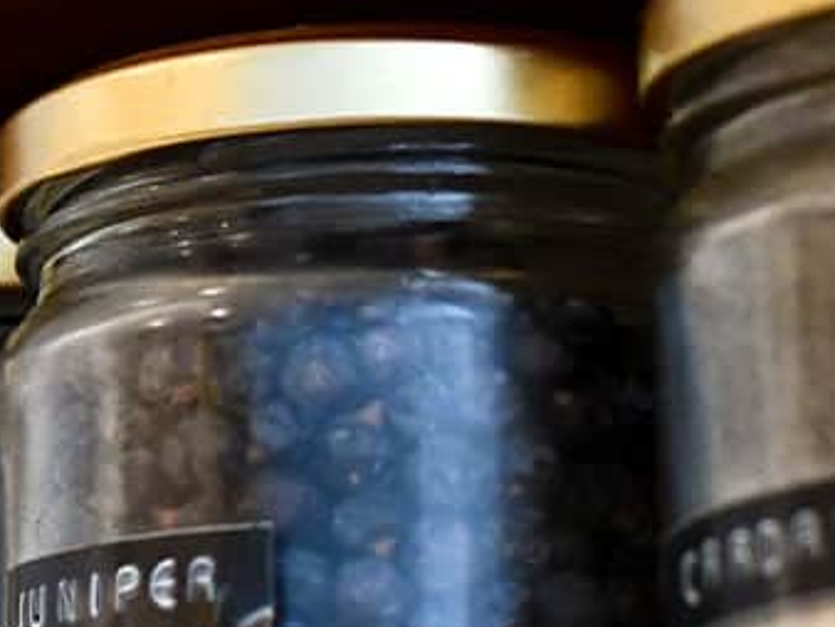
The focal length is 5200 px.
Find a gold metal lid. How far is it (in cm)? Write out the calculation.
Location: (310, 97)
Edge pixels: (3, 127), (621, 67)
Size in pixels = √((621 - 3)² + (127 - 67)²) = 621 px
Physical size ≈ 5.4 cm
Depth = focal length × physical size / size in pixels = 5200 × 5.4 / 621 = 45.2 cm
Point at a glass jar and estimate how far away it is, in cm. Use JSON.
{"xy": [334, 618], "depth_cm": 42.8}
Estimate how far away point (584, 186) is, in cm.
45.7
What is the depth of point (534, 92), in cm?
44.9
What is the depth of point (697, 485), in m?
0.422
